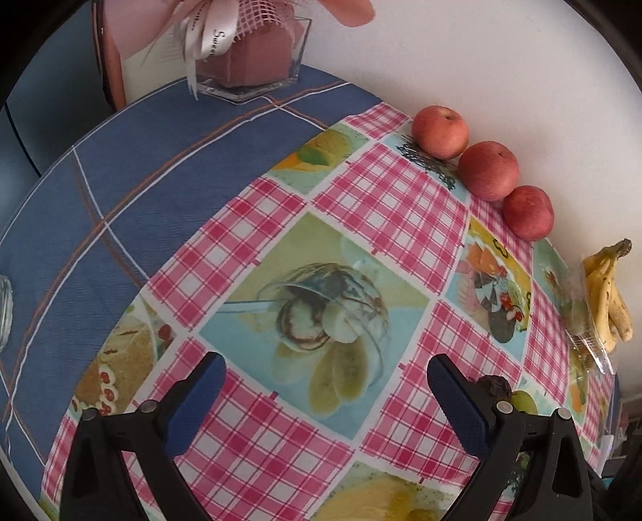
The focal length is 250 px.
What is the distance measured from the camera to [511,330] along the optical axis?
0.580ft

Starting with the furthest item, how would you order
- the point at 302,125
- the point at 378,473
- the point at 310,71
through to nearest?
1. the point at 310,71
2. the point at 302,125
3. the point at 378,473

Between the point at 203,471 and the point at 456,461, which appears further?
the point at 456,461

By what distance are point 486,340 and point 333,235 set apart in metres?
0.151

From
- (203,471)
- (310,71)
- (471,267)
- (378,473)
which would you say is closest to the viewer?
(203,471)

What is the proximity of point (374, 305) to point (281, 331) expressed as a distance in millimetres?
62

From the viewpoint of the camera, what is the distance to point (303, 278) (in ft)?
0.510

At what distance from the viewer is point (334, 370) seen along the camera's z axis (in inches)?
5.45

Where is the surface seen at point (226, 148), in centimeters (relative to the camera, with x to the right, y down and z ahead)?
(-8.9, -12.0, 18.5)

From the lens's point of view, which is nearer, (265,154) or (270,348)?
(270,348)

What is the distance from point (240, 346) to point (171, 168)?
0.162 meters

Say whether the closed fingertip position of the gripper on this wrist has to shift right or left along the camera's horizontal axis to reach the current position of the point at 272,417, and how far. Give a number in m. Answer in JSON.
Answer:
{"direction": "left", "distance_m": 0.029}

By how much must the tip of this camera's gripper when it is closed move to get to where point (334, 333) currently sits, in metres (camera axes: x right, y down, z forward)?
(0.006, -0.003, 0.016)

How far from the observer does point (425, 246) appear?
184 mm

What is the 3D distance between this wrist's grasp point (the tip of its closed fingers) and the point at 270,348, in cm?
3.2

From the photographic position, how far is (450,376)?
3.30 inches

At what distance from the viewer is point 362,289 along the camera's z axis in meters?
0.161

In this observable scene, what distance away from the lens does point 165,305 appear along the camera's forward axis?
0.129m

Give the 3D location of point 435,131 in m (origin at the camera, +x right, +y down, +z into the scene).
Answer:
(0.122, -0.166, 0.216)

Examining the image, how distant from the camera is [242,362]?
0.423ft

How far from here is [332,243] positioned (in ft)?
0.553

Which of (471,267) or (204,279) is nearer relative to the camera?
(204,279)

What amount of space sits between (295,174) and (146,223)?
0.406 ft

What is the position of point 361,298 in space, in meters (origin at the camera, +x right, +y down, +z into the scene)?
(0.023, 0.011, 0.159)

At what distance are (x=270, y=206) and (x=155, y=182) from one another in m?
0.106

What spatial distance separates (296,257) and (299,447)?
0.118 meters

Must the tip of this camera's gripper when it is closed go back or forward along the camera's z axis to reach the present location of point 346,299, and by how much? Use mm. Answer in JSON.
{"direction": "forward", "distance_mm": 26}
